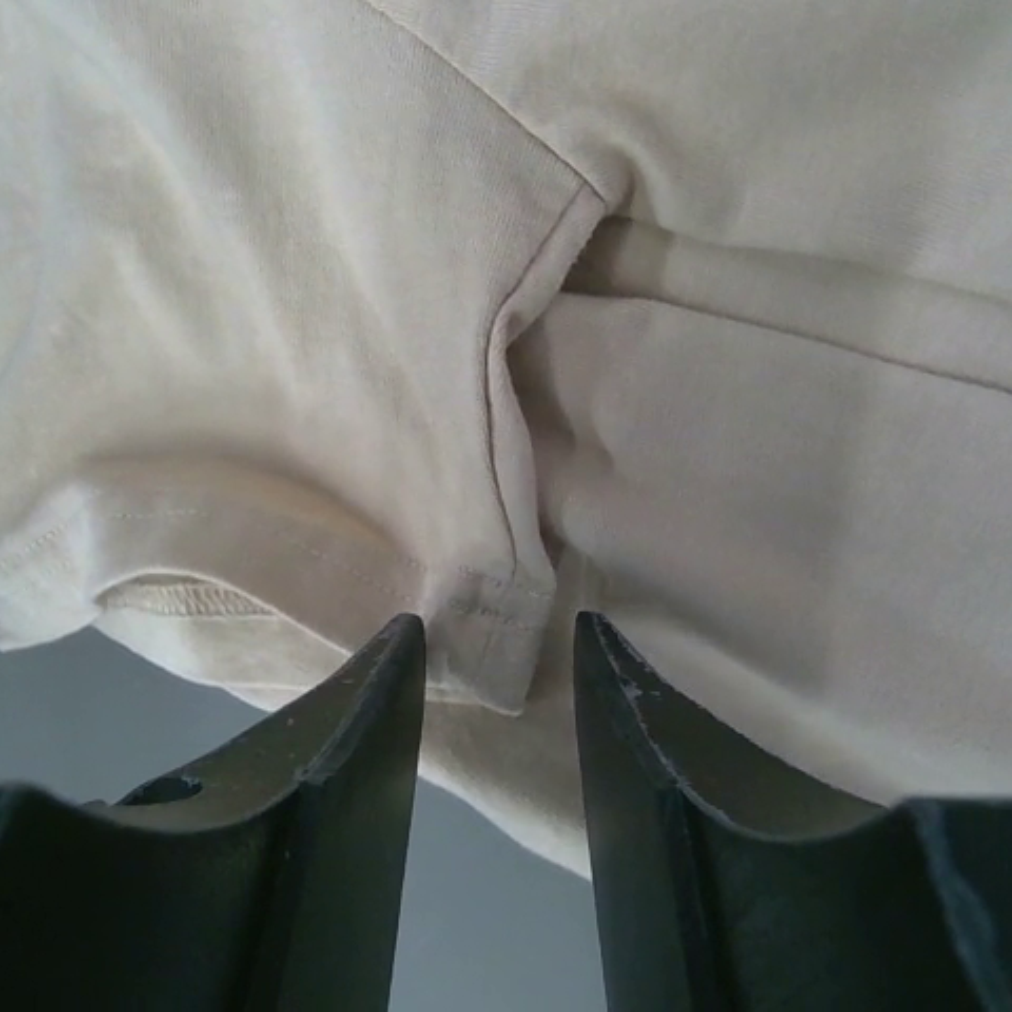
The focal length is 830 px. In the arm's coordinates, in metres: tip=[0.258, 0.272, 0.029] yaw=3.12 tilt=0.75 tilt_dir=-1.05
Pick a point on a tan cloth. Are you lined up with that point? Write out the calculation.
Tan cloth: at (235, 367)
Where the gripper would land if lowered straight down: (498, 625)
Gap right in the picture ≈ -0.057 m
Gap up in the picture ≈ 0.043 m
Picture right, in the arm's axes = (cos(yaw), sin(yaw)) = (cos(3.12), sin(3.12)) = (-1.000, 0.022)
Picture up, in the arm's axes = (-sin(yaw), cos(yaw)) = (-0.022, -1.000)
Move = gap right * picture right + gap up * picture up = -0.057 * (-1.000, 0.022) + 0.043 * (-0.022, -1.000) = (0.056, -0.044) m
Target = tip + move = (0.258, 0.272) + (0.056, -0.044) = (0.314, 0.228) m
Distance to move = sqrt(0.056^2 + (-0.044)^2) = 0.071 m
Lined up (within 0.02 m)? 0.071 >= 0.02, so no
